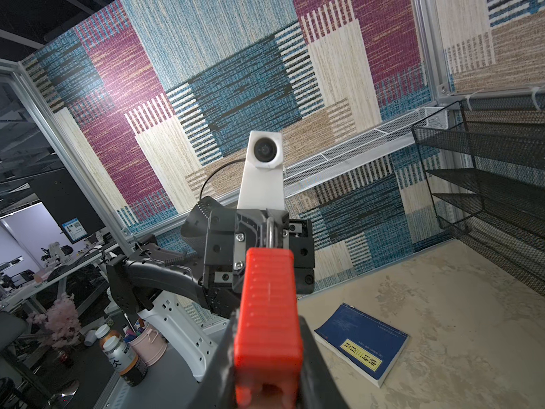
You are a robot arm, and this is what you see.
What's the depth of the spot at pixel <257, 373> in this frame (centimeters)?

6.8 centimeters

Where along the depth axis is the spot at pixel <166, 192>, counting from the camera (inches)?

27.9 inches

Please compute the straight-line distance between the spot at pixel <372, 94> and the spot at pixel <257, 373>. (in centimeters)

72.6 centimeters

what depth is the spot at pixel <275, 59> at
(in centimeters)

60.7 centimeters

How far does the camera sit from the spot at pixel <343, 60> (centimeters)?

61.6 centimeters

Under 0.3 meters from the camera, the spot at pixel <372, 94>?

no

